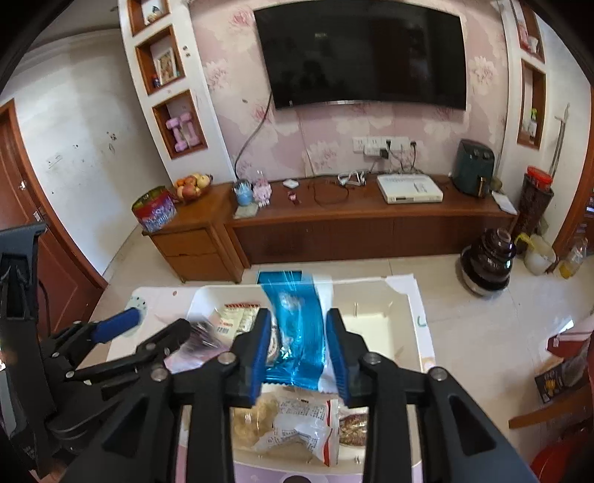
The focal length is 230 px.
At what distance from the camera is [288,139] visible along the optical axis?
119.8 centimetres

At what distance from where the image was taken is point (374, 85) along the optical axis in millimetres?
865

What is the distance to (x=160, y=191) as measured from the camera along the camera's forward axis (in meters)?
1.03

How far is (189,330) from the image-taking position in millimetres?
154

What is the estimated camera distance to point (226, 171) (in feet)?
4.15

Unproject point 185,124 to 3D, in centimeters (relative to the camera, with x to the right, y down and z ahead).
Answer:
(-68.6, -79.9, 108.8)

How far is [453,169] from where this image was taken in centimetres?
116.0

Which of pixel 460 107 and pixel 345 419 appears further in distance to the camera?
pixel 460 107

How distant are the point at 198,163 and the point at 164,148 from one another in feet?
0.89

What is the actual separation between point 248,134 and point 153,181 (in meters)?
1.82

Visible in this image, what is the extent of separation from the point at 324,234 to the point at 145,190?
7.385 feet

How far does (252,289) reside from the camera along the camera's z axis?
0.33 meters

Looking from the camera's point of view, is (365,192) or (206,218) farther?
(365,192)

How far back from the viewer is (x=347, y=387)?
65 mm

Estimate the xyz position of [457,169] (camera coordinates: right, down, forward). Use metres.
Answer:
(0.945, -0.513, 1.033)

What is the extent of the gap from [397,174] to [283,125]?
2.353 feet

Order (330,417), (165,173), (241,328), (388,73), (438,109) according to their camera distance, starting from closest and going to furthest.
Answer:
(330,417) < (241,328) < (388,73) < (438,109) < (165,173)
